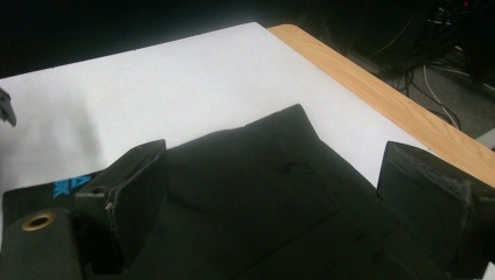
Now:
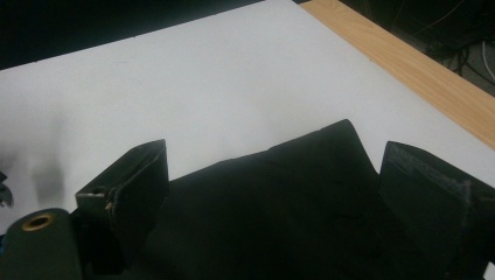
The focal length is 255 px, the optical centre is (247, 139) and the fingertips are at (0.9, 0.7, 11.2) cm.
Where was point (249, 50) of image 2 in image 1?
[227, 61]
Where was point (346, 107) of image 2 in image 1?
[300, 100]
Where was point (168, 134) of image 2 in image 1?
[168, 118]
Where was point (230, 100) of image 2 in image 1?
[214, 95]
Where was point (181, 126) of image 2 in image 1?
[178, 113]
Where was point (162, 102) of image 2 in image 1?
[162, 97]
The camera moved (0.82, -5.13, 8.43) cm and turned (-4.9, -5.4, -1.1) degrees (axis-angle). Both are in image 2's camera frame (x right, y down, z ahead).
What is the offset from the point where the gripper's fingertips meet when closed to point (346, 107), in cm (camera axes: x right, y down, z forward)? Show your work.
In image 1: (300, 100)
Lens distortion: small
Without the rotation = (300, 100) rotated by (4.9, 5.4, 1.1) degrees = (328, 77)
Parallax in y = 77 - 107 = -30 px
Pixels from centre = 77 - 139 = -62 px
Depth = (focal length · move down - pixels from centre · move ahead) / parallax = (255 · (-5.13) - (-62) · 8.43) / (-30) = (-1308.15 - (-522.66)) / (-30) = -785.49 / (-30) = 26.2 cm
Right of the camera = (x - centre x) · depth / focal length = (346 - 247) · 26.2 / 255 = 10.2 cm
Down from the camera = (y - centre y) · depth / focal length = (107 - 139) · 26.2 / 255 = -3.3 cm
From the fingertips = (right, down, depth) - fingertips = (10.2, -3.3, 26.2) - (0.9, 0.7, 11.2) = (9.3, -4.0, 15.0) cm
Would closing now pinch that exact spot? no
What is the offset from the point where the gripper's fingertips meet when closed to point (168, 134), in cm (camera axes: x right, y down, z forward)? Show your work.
In image 1: (168, 118)
Lens distortion: small
Without the rotation = (168, 118) rotated by (4.9, 5.4, 1.1) degrees = (194, 95)
Parallax in y = 95 - 134 = -39 px
Pixels from centre = 95 - 139 = -44 px
Depth = (focal length · move down - pixels from centre · move ahead) / parallax = (255 · (-5.13) - (-44) · 8.43) / (-39) = (-1308.15 - (-370.92)) / (-39) = -937.23 / (-39) = 24.0 cm
Right of the camera = (x - centre x) · depth / focal length = (168 - 247) · 24.0 / 255 = -7.4 cm
Down from the camera = (y - centre y) · depth / focal length = (134 - 139) · 24.0 / 255 = -0.5 cm
From the fingertips = (right, down, depth) - fingertips = (-7.4, -0.5, 24.0) - (0.9, 0.7, 11.2) = (-8.3, -1.2, 12.8) cm
Would closing now pinch that exact spot? no
